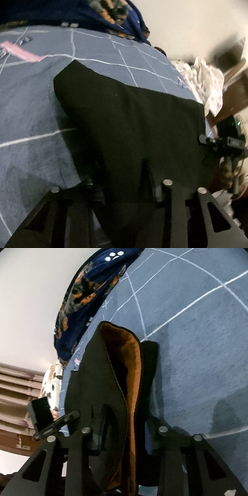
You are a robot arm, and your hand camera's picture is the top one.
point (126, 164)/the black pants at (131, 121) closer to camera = point (126, 164)
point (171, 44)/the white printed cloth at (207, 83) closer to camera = point (171, 44)
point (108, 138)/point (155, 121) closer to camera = point (108, 138)
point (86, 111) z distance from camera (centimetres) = 10.3
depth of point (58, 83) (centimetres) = 10.6
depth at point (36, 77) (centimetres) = 11.5
